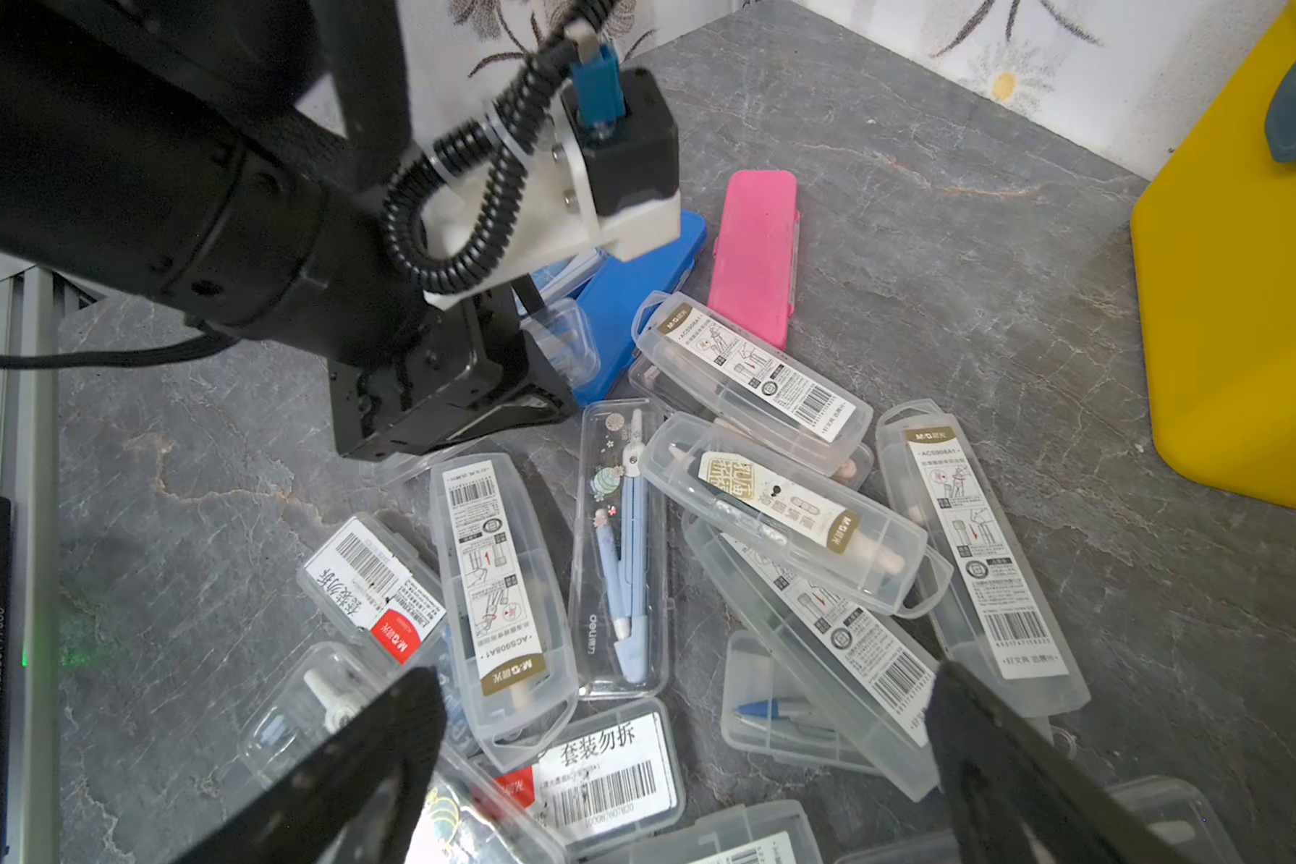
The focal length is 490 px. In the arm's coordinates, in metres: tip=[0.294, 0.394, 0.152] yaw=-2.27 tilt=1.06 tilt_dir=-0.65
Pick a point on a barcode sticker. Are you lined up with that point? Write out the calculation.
Barcode sticker: at (373, 589)
Where the gripper would land, going straight down: (703, 740)
Offset right in the picture ≈ -0.156 m
Offset up in the picture ≈ 0.056 m
Picture right, in the arm's axes = (cos(yaw), sin(yaw)) = (cos(-2.27), sin(-2.27)) = (-0.644, -0.765)
Picture up, in the arm's axes = (-sin(yaw), cos(yaw)) = (0.765, -0.644)
Move = offset right × picture right + offset up × picture up = -0.156 × (-0.644, -0.765) + 0.056 × (0.765, -0.644) = (0.143, 0.083) m
Goal = tip + move = (0.294, 0.394) + (0.143, 0.083) = (0.437, 0.477) m
Distance to move = √(0.143² + 0.083²) = 0.165 m
Lined up (within 0.02 m)? 0.165 ≥ 0.02, so no
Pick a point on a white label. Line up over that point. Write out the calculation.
White label: at (1015, 625)
Where the gripper would land, going straight down: (703, 740)
Offset right in the picture ≈ 0.123 m
Offset up in the picture ≈ 0.034 m
Picture right, in the arm's axes = (cos(yaw), sin(yaw)) = (cos(-2.27), sin(-2.27)) = (-0.644, -0.765)
Picture up, in the arm's axes = (-sin(yaw), cos(yaw)) = (0.765, -0.644)
Move = offset right × picture right + offset up × picture up = 0.123 × (-0.644, -0.765) + 0.034 × (0.765, -0.644) = (-0.053, -0.116) m
Goal = tip + move = (0.294, 0.394) + (-0.053, -0.116) = (0.241, 0.278) m
Distance to move = √((-0.053)² + (-0.116)²) = 0.128 m
Lined up before moving (within 0.02 m)? 0.128 ≥ 0.02, so no
